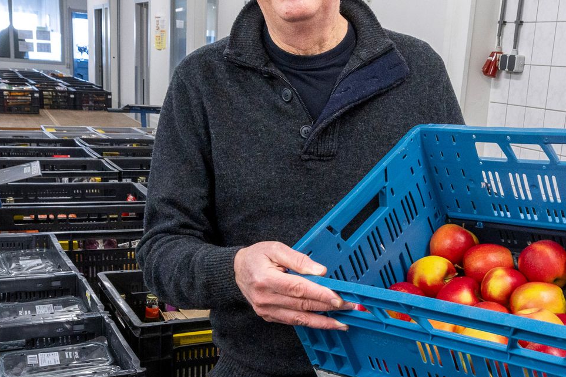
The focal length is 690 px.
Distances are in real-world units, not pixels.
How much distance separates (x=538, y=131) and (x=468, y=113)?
317 cm

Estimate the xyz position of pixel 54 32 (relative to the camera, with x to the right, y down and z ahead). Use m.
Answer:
(-5.74, -4.03, 18.87)

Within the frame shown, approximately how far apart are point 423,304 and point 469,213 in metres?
0.55

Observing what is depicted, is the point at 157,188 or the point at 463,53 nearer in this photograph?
the point at 157,188

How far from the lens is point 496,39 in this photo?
12.8ft

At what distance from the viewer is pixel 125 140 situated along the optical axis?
4.74m

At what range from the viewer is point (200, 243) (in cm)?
121

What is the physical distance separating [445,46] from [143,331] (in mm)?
2890

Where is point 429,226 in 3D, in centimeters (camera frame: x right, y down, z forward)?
(27, 7, 122)

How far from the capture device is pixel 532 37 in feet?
11.9

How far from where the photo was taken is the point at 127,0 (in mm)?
13543

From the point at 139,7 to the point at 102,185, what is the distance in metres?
10.2

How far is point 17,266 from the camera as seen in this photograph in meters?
2.35

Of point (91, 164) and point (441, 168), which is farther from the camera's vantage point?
point (91, 164)

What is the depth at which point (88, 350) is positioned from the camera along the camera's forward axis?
1737mm

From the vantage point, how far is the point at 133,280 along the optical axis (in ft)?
7.93

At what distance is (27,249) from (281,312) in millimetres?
1884

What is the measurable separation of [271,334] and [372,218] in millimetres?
374

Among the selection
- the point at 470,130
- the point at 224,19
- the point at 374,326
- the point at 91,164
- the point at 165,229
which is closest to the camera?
the point at 374,326

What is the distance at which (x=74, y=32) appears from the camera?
18.8m

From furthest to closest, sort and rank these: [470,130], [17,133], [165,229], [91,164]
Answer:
[17,133] > [91,164] > [165,229] > [470,130]

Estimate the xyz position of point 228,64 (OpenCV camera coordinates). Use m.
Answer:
(-0.10, -0.23, 1.33)

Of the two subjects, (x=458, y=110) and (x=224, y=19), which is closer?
(x=458, y=110)
